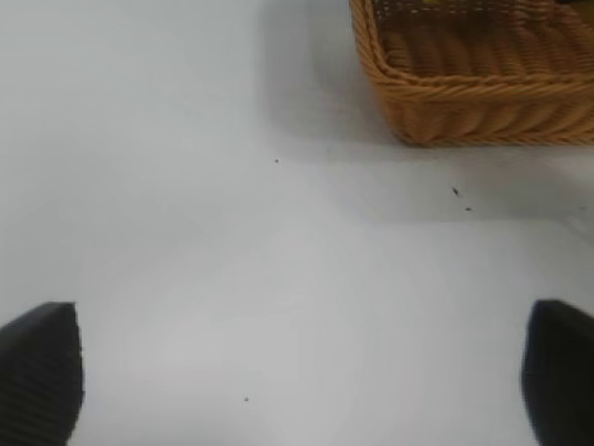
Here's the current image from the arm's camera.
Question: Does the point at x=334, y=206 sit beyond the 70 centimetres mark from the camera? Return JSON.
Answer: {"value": false}

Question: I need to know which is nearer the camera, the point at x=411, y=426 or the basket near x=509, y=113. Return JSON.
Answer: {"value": "point at x=411, y=426"}

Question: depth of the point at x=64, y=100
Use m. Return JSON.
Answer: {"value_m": 0.514}

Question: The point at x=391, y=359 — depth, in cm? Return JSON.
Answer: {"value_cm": 38.4}

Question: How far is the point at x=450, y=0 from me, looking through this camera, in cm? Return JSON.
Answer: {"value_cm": 55.5}

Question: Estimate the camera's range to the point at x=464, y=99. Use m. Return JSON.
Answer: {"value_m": 0.407}

